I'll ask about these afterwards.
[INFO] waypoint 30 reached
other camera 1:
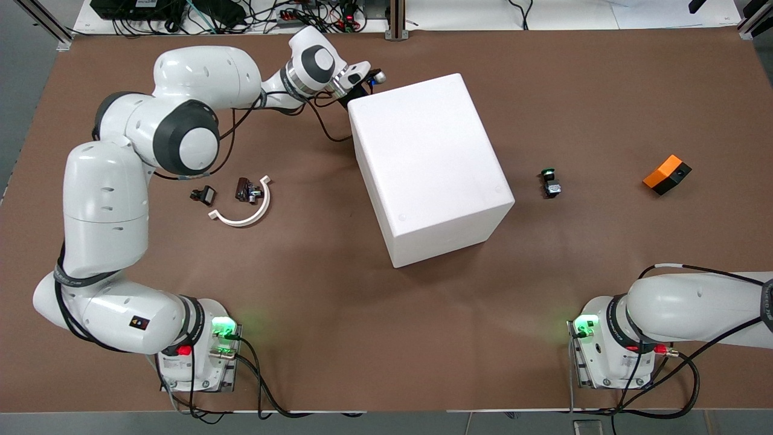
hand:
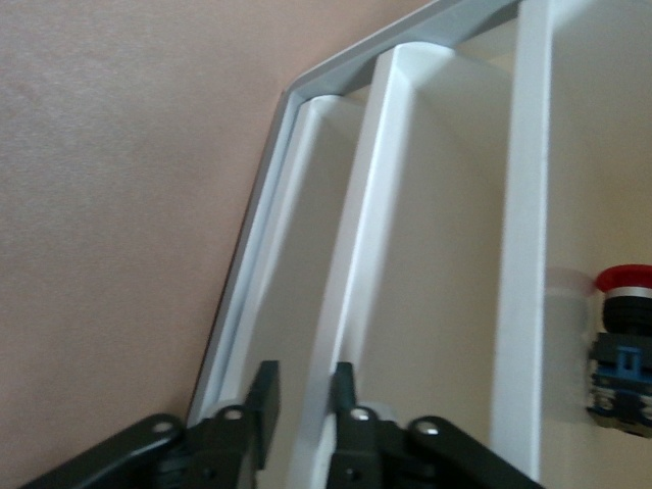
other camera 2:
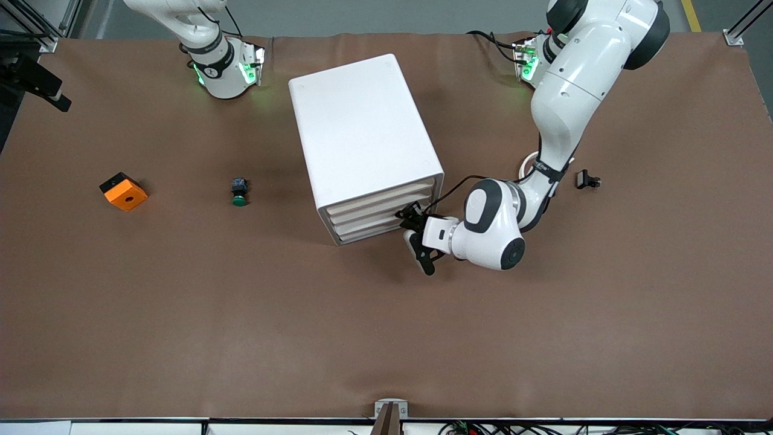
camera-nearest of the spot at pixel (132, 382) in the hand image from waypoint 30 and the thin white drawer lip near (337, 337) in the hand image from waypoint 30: the thin white drawer lip near (337, 337) in the hand image from waypoint 30
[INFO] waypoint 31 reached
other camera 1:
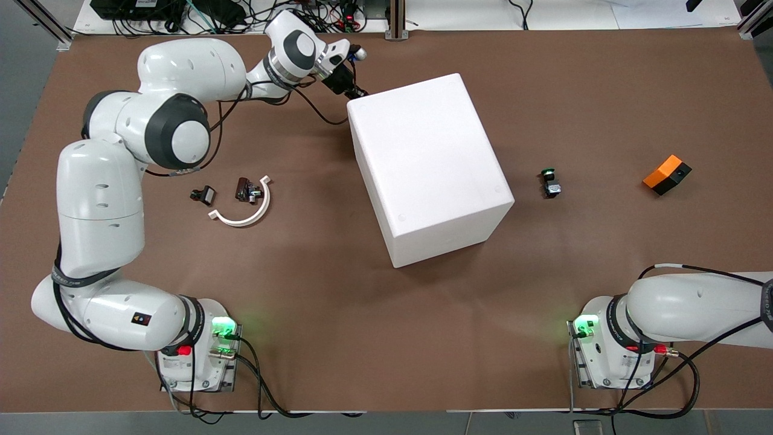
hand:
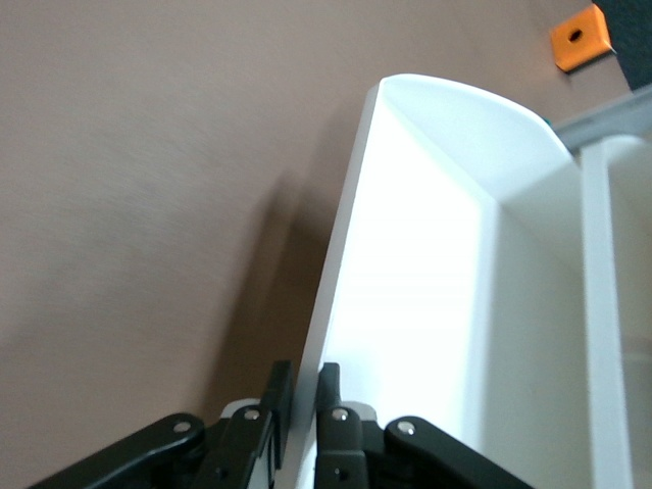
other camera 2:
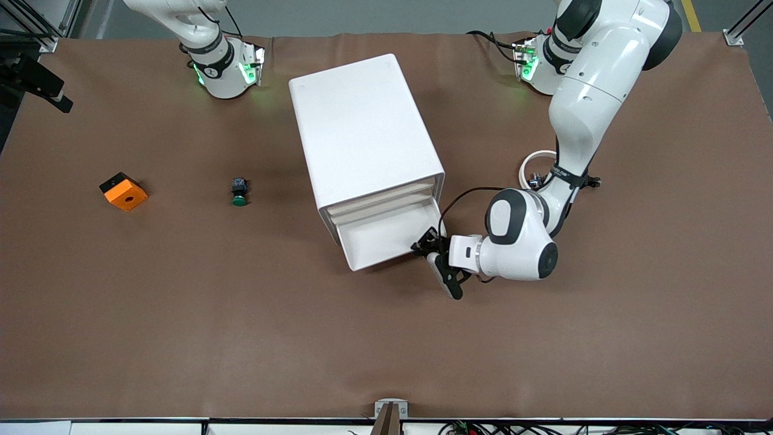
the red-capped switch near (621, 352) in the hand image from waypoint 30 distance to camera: 7.1 inches
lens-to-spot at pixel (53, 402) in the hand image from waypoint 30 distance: 6.1 inches
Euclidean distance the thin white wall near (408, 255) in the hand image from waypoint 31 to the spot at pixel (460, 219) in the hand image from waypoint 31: 2.1 inches
